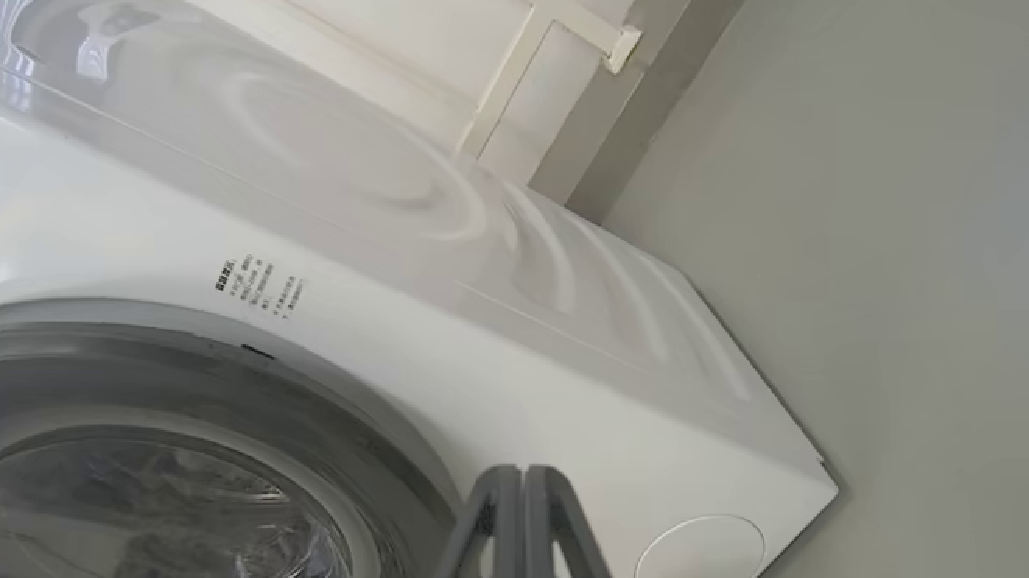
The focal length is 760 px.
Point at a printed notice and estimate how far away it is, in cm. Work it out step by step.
Position in the image: (254, 281)
Endpoints: (222, 265), (297, 302)
Apparent size = sqrt((297 - 222)^2 + (302 - 265)^2) = 84 px
True size: about 4.5 cm
Depth = focal length * true size / apparent size = 760 * 4.5 / 84 = 40.7 cm
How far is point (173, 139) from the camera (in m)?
0.435
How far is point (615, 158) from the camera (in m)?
1.154
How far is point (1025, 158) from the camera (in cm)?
54.8
